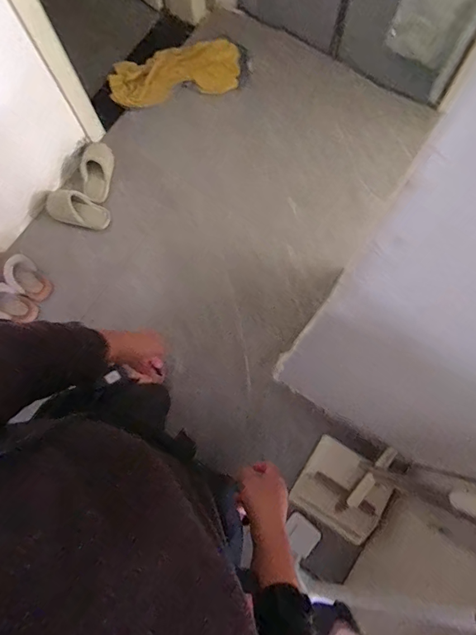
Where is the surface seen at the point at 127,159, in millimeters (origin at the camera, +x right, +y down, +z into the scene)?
(-427, -611, 1563)

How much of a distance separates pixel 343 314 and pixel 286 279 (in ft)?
1.21

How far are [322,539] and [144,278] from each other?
43.39 inches

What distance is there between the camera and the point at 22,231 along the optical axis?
155.1cm

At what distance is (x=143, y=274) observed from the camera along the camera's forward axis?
1.59 meters

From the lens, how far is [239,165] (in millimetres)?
1616

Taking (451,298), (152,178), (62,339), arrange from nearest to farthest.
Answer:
(62,339)
(451,298)
(152,178)

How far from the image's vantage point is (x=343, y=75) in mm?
1667

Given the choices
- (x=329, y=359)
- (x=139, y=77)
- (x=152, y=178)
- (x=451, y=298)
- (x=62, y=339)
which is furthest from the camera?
(x=139, y=77)

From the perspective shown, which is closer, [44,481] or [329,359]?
[44,481]

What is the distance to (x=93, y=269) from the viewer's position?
1558 millimetres

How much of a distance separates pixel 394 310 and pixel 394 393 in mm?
254

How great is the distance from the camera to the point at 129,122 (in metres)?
1.61

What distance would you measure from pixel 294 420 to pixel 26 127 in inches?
51.93

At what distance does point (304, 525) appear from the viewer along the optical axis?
128.0 cm

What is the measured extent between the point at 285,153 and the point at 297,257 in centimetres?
42.8

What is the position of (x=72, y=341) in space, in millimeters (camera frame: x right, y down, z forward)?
(-203, 30, 494)

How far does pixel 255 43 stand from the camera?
5.594 ft

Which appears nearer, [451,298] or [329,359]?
[451,298]

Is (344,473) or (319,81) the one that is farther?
(319,81)

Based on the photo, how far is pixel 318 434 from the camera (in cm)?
133.3

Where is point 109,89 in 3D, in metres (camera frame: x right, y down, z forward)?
(-0.550, -0.977, 1.733)

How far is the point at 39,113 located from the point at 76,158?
24.8 centimetres
